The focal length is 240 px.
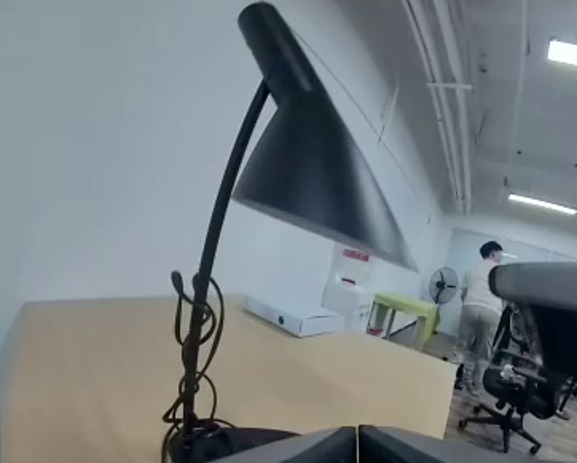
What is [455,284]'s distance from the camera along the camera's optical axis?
399.2 centimetres

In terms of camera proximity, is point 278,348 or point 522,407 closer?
point 278,348

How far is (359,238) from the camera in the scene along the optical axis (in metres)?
0.141

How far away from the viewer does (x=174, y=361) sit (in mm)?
438

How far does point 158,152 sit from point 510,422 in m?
2.553

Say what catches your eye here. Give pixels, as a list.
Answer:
- thin curved stem (227,192)

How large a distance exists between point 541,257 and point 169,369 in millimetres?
5670

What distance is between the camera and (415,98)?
2.479 m

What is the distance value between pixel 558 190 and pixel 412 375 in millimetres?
5446

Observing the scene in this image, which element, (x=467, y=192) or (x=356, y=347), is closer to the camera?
(x=356, y=347)

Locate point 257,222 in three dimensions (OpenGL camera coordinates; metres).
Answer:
(-0.153, 0.044, -1.235)

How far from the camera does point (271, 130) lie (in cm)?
17.8

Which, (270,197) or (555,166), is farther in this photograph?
(555,166)

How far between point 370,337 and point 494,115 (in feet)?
12.876

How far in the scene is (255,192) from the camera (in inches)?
5.85

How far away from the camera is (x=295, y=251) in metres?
1.463

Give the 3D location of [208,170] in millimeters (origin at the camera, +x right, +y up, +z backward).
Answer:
(-326, 253, -1022)

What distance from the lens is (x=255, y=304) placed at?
86.1 cm
